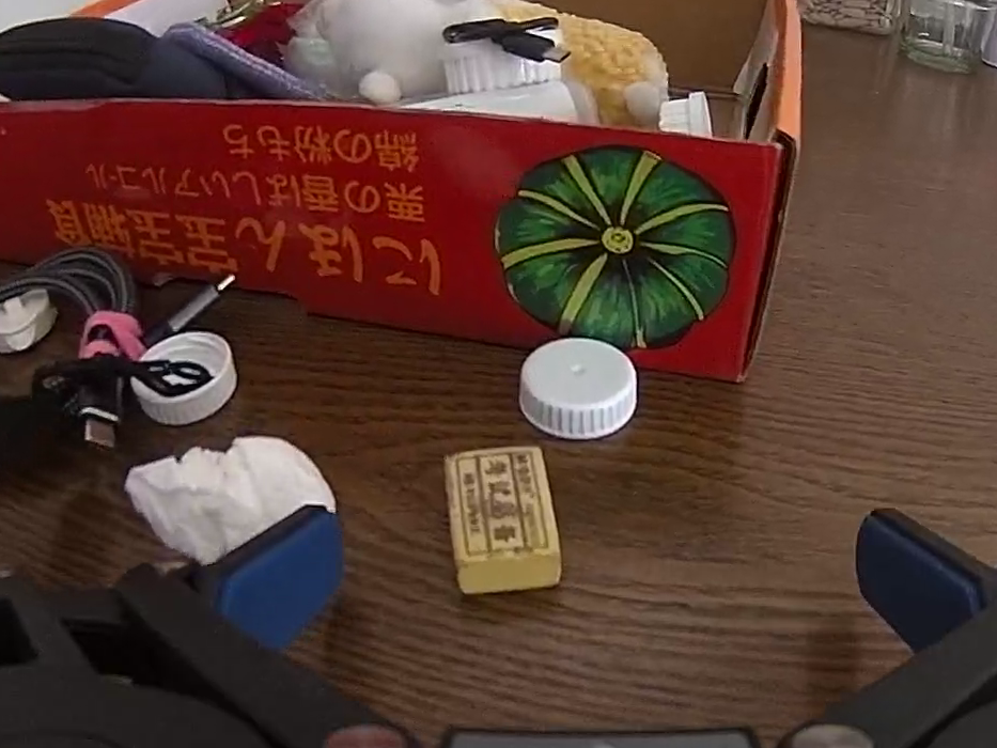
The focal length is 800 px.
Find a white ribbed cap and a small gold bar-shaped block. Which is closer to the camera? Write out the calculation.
White ribbed cap: pixel (579, 385), depth ≈ 19.8 cm
Small gold bar-shaped block: pixel (496, 491), depth ≈ 16.6 cm
Comparison: 16.6 < 19.8
Closer: small gold bar-shaped block
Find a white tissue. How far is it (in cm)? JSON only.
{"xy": [205, 505], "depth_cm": 14.1}
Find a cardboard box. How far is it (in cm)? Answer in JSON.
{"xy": [502, 231], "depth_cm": 19.8}
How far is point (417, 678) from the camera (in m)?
0.14
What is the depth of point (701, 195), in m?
0.18
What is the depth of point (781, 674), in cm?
14.5
